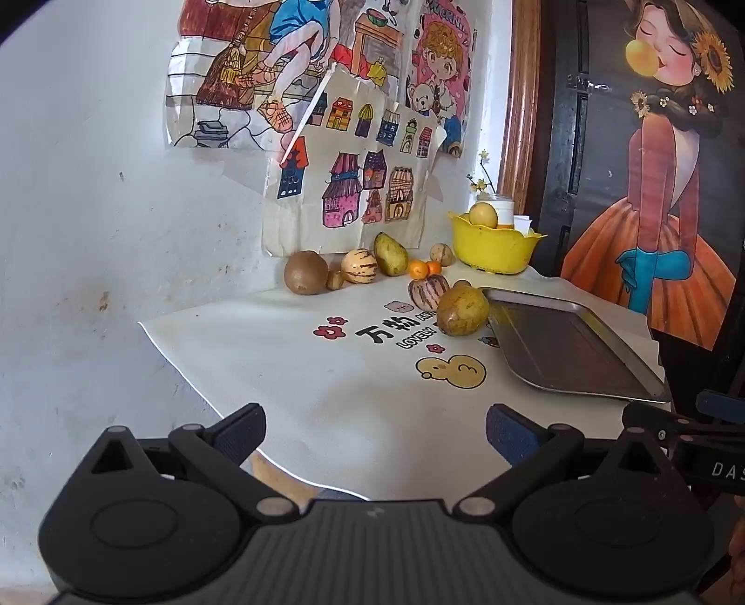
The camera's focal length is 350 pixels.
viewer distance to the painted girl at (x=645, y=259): 75.3cm
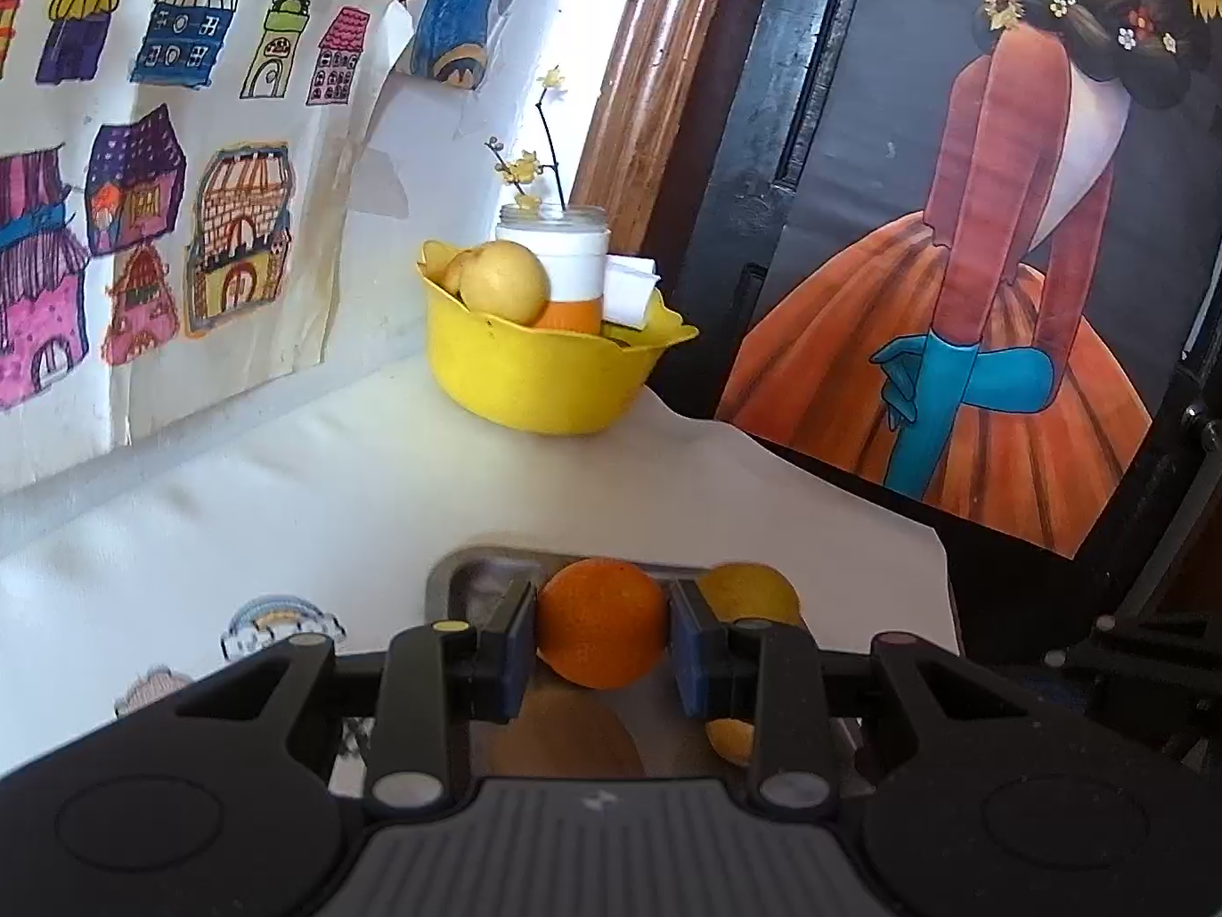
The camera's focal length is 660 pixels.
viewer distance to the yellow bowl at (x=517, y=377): 43.4cm
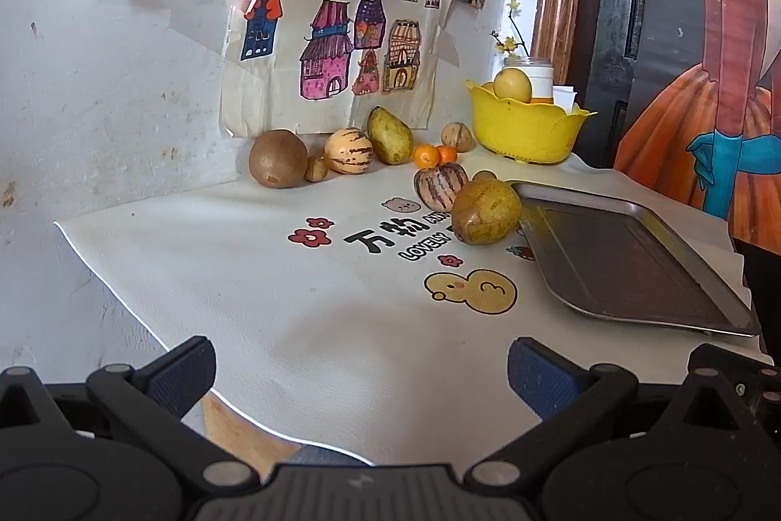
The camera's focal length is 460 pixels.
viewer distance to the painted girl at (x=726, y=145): 74.2cm
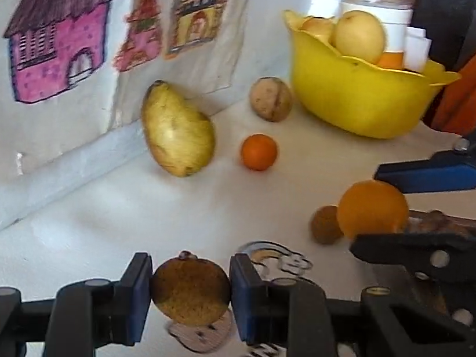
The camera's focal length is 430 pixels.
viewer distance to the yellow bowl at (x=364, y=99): 41.2cm
